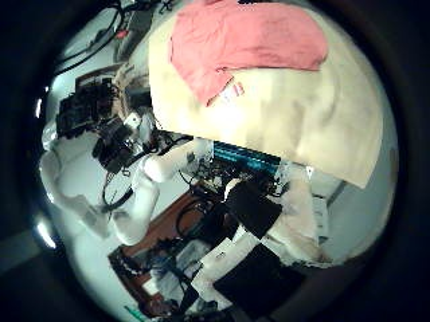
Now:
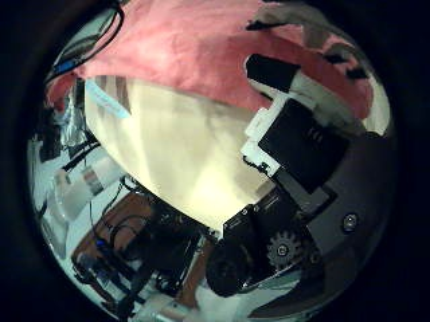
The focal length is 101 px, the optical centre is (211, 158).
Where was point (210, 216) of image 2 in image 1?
[279, 144]
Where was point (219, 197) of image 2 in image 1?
[281, 126]
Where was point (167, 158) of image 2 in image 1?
[256, 115]
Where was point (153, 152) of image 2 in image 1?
[248, 114]
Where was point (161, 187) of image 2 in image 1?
[250, 135]
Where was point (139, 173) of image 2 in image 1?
[232, 135]
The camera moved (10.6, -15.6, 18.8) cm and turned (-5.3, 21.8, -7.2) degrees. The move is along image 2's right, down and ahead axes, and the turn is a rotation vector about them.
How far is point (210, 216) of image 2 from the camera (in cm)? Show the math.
Same point in image 1: (279, 144)
Lens distortion: too large to triangulate
Depth: about 16.1 cm
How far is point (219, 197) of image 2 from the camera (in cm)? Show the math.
Same point in image 1: (281, 126)
Lens distortion: too large to triangulate
Depth: about 12.8 cm
